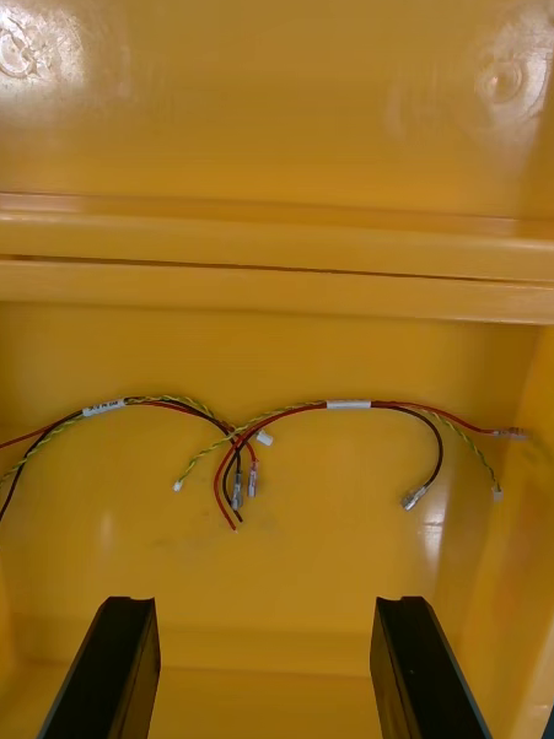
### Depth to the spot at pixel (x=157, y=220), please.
0.170m

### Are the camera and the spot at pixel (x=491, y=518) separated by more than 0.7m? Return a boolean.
false

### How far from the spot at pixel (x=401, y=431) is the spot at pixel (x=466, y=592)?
0.126m

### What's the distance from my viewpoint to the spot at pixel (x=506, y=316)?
0.179m

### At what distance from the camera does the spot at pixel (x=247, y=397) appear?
0.259m

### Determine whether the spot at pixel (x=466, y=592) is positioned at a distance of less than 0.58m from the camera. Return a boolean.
true

